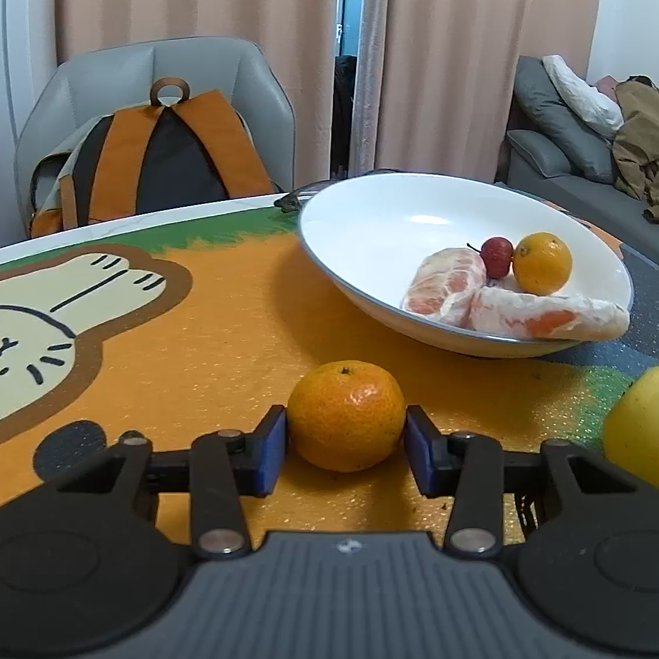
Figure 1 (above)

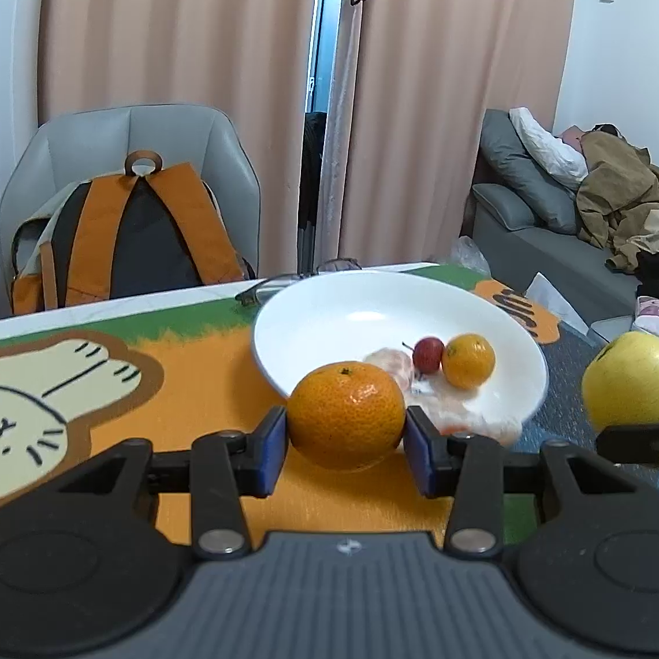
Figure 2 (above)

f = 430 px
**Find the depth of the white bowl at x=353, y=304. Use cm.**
35.6

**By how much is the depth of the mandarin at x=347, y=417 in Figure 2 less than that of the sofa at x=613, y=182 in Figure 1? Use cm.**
148.8

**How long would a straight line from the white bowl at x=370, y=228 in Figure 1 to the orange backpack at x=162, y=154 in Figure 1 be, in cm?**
40.0

